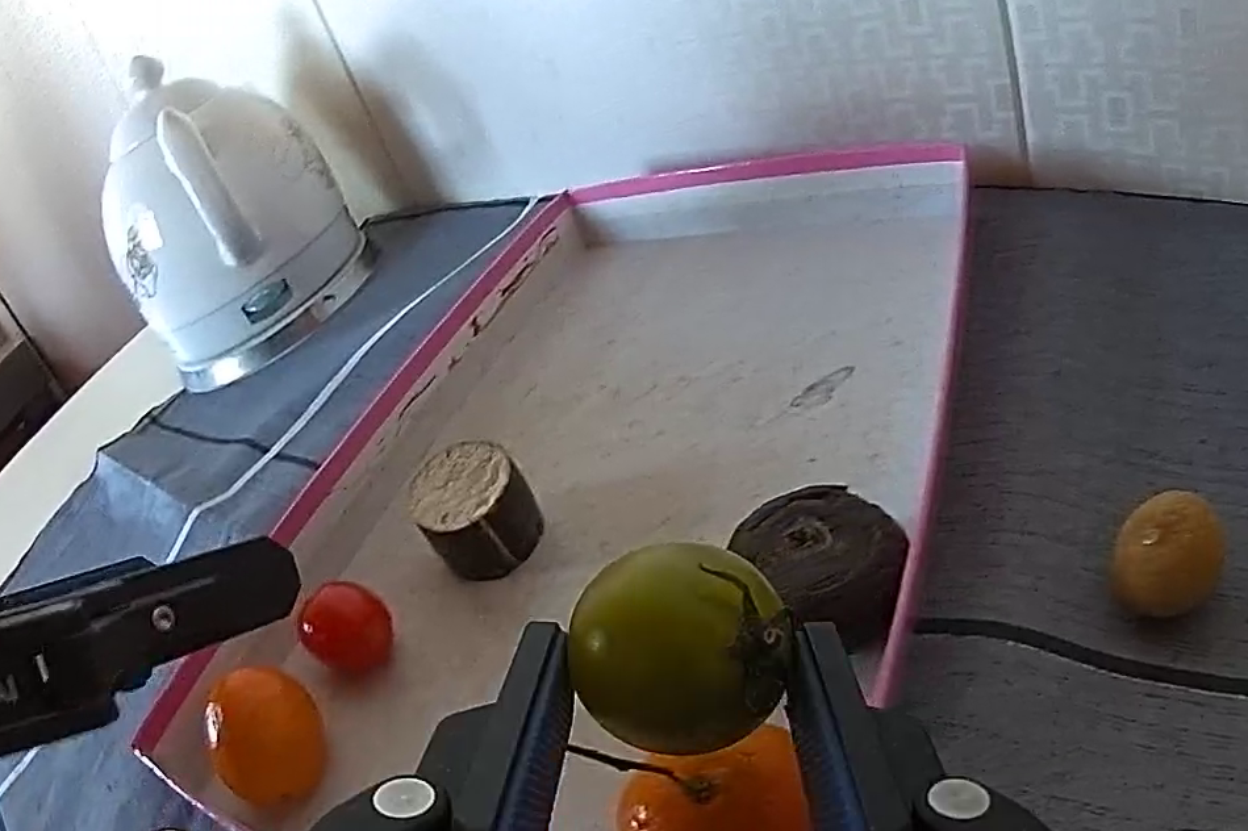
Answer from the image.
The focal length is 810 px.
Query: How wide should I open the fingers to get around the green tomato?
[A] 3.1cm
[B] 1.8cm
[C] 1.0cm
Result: A
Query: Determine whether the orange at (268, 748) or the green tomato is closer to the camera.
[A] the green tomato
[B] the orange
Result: A
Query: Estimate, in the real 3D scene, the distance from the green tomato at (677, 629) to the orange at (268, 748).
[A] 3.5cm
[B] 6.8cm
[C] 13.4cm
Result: C
